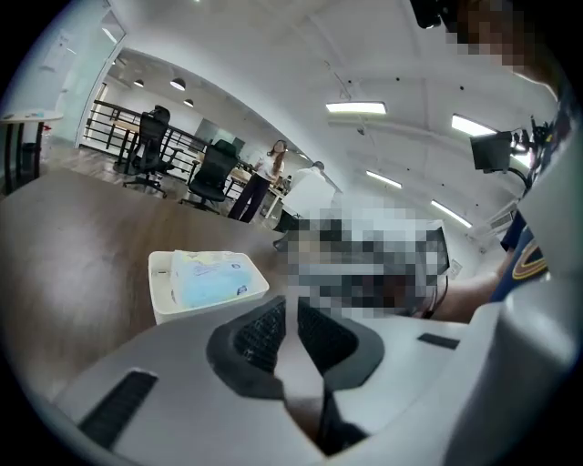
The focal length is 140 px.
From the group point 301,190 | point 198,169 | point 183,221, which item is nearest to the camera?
point 183,221

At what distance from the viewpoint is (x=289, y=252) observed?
670mm

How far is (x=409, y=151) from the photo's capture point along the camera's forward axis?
2502mm

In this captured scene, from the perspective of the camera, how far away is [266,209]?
4251 mm

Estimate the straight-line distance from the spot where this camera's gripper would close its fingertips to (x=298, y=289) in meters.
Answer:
0.37

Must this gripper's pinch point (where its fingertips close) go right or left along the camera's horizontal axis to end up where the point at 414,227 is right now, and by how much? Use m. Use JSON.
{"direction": "right", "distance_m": 3.960}

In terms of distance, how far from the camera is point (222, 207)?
2517 millimetres

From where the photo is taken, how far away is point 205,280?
20.5 centimetres

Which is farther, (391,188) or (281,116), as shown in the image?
(391,188)

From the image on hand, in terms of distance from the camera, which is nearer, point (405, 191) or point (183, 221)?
point (183, 221)

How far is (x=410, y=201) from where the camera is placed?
380.5 cm

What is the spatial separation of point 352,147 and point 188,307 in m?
5.36

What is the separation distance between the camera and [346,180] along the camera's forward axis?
216.76 inches

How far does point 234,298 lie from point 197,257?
10.7 cm

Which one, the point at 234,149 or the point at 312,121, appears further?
the point at 312,121

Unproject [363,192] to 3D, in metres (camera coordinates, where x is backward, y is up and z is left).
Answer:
(-5.058, 1.531, -2.949)

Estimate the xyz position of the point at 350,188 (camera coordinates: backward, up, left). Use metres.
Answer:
(-5.478, 1.781, -2.544)

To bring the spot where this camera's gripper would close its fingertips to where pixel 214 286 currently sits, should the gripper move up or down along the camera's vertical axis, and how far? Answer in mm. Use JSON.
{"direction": "down", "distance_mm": 43}

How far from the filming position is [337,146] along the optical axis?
4.27m

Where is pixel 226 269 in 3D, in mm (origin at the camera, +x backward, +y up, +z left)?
(-253, -79, 128)

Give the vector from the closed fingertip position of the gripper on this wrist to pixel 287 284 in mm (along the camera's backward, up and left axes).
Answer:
(-334, -130, 19)

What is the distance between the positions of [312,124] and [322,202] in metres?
4.11

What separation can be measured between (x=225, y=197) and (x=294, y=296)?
5.939ft

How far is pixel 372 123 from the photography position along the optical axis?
2.48 metres

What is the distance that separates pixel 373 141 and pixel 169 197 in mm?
4822

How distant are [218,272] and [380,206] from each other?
18.106 ft

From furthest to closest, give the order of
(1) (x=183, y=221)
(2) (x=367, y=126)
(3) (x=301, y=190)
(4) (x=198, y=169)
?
(2) (x=367, y=126)
(4) (x=198, y=169)
(3) (x=301, y=190)
(1) (x=183, y=221)
